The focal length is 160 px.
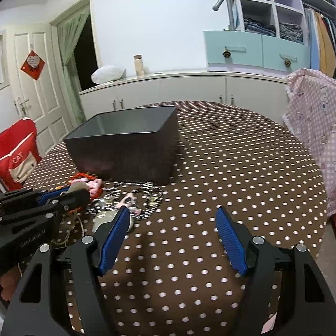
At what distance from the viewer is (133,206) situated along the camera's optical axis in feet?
0.526

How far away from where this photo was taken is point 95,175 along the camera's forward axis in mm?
206

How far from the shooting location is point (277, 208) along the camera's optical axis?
0.135 meters

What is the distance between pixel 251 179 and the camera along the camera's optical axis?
0.173 m

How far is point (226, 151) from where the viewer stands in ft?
0.742

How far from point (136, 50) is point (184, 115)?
4.323 ft

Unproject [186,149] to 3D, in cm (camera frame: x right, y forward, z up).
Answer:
(2.9, 24.3, 2.7)

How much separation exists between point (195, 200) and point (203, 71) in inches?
35.71

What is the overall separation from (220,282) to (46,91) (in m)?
2.290

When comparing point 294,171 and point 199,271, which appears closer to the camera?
point 199,271

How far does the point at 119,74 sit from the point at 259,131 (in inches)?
57.15

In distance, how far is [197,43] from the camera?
1025 millimetres

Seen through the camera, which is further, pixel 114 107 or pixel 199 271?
pixel 114 107

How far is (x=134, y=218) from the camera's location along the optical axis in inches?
6.03

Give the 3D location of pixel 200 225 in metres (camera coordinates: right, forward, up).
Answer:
(0.030, 0.138, -0.053)

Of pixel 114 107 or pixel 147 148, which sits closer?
pixel 147 148

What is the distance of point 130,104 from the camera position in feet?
3.486
